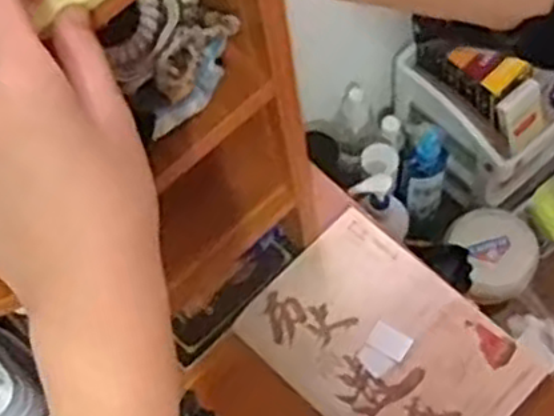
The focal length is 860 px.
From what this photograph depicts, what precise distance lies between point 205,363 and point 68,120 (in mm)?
413

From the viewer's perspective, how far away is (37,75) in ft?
0.973

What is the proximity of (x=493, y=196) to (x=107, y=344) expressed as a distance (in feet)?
2.267

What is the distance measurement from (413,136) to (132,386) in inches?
26.77

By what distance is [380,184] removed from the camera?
0.838 metres

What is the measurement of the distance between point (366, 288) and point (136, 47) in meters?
0.309

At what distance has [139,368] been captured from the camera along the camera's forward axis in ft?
0.975

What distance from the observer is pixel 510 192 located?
909mm

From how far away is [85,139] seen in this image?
303 millimetres

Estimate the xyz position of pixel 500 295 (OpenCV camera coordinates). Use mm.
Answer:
(231, 91, 873)

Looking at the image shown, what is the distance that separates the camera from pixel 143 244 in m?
0.310

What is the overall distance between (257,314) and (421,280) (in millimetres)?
137

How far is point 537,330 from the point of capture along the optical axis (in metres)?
0.886

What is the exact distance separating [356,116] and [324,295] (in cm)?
25.9

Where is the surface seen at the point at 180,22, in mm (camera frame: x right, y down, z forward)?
(-50, -97, 464)

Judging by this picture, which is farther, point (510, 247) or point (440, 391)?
point (510, 247)

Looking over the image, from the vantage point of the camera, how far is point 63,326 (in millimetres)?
298

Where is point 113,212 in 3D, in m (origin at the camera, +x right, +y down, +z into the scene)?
(-0.057, 0.002, 0.305)

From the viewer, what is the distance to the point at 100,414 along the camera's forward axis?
0.291m
